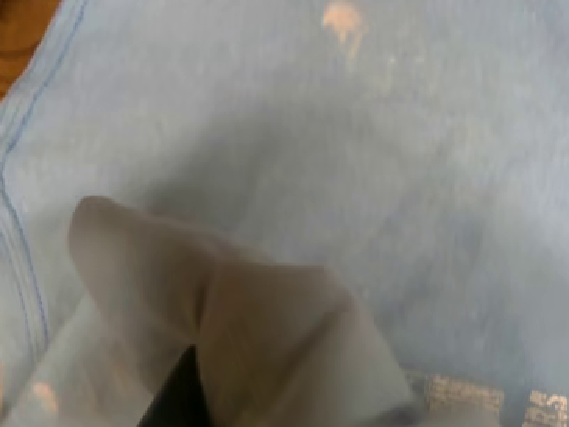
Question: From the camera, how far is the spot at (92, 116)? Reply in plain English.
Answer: Roughly 18.5 cm.

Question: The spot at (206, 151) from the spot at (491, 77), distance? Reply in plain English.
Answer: Looks like 10.8 cm.

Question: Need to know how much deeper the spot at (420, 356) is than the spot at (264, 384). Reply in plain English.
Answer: Roughly 10.6 cm.

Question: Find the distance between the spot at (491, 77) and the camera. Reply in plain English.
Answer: Around 19.2 cm.

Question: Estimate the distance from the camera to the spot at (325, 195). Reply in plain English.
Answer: Estimated at 18.8 cm.

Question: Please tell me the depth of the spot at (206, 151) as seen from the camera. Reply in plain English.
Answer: Somewhere near 18.6 cm.

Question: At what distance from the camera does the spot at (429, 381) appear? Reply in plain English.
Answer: Approximately 18.5 cm.

